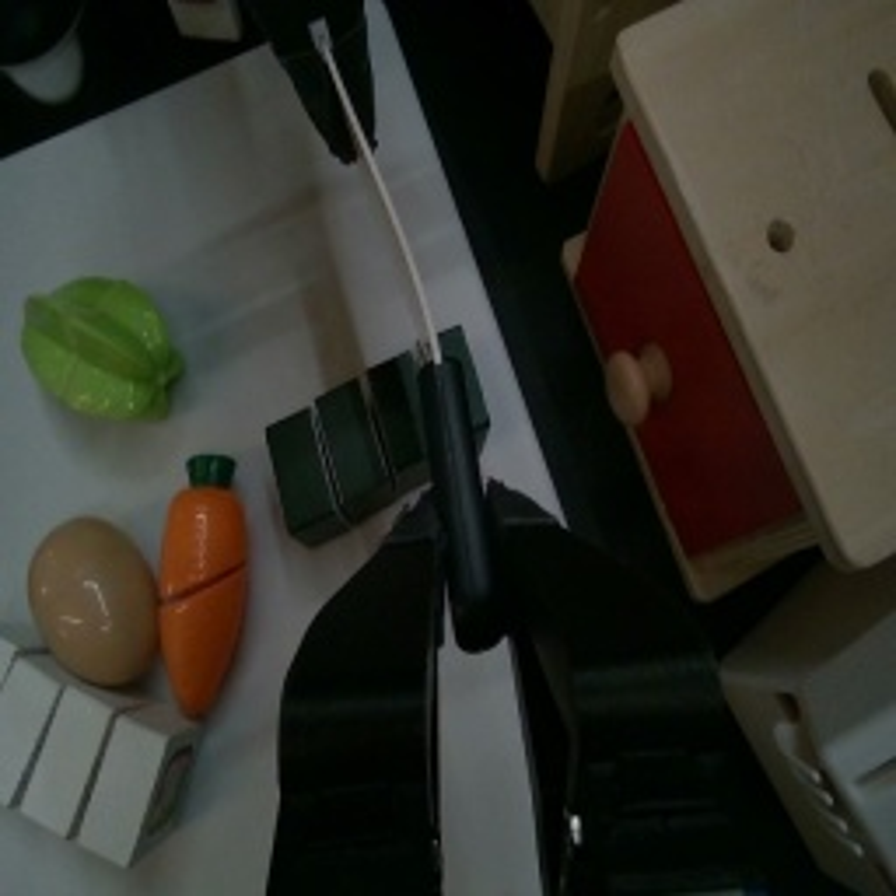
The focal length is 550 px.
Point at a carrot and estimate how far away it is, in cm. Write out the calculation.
Position in the image: (204, 579)
Edge pixels: (159, 586), (246, 586)
Size in pixels = 246 − 159 = 87 px
Real size ≈ 3.5 cm
Depth = focal length × real size / size in pixels = 550 × 3.5 / 87 = 22.1 cm
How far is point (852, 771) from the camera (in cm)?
14.7
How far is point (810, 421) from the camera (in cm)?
16.0
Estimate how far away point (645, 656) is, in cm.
7.5
